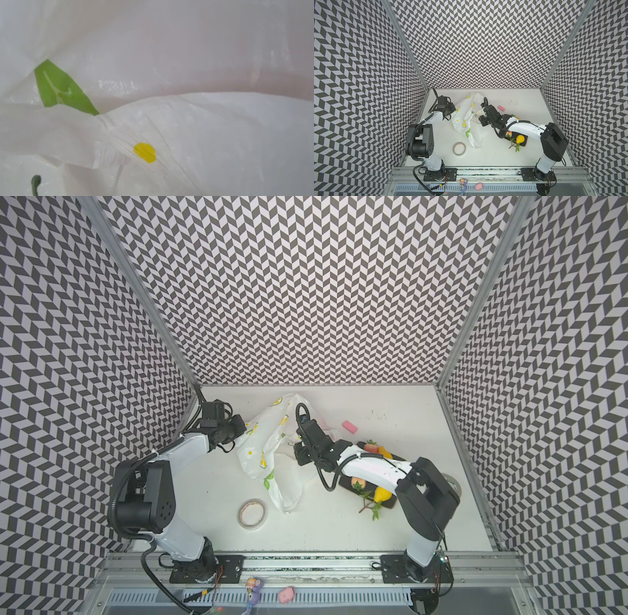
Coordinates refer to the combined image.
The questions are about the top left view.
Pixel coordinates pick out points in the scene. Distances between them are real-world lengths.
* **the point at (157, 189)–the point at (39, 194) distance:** 10 centimetres
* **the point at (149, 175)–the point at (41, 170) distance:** 9 centimetres
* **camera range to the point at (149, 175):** 20 centimetres
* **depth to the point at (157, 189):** 20 centimetres
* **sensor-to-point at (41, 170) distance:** 20 centimetres
